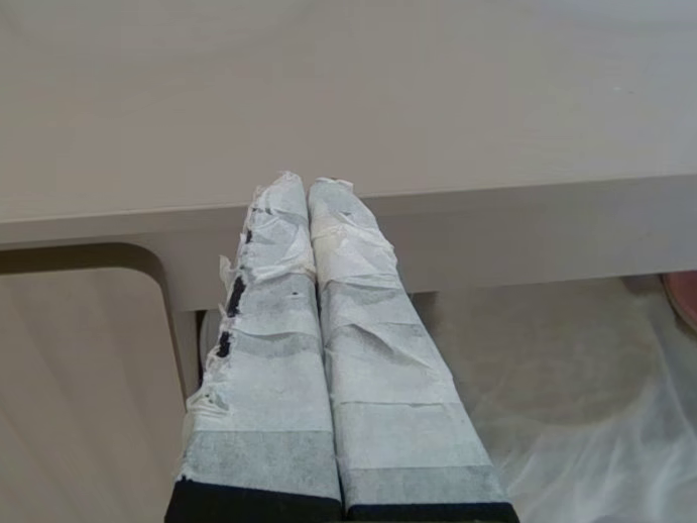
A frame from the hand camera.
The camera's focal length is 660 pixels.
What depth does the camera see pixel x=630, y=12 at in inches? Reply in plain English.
It's 17.0 inches away.
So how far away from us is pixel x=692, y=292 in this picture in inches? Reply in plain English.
I'd estimate 32.5 inches.
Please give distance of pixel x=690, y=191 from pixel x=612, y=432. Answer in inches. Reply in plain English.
Estimated: 17.8 inches.
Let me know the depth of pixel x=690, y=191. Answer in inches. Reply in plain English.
About 14.1 inches from the camera.
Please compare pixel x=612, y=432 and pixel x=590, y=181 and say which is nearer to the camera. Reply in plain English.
The nearer one is pixel x=590, y=181.
